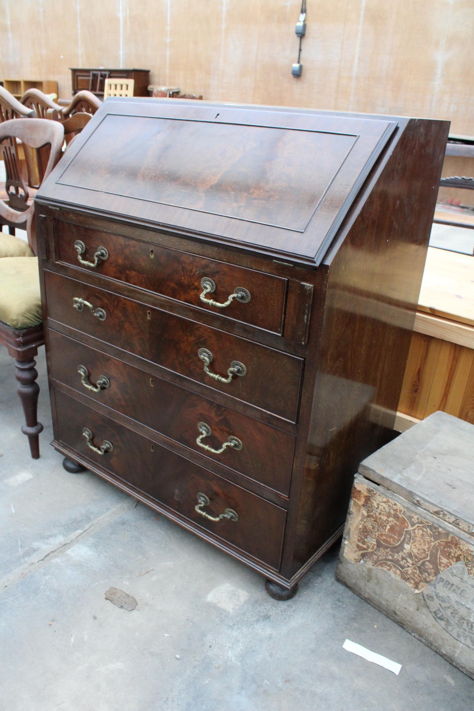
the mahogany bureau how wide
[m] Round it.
0.8 m.
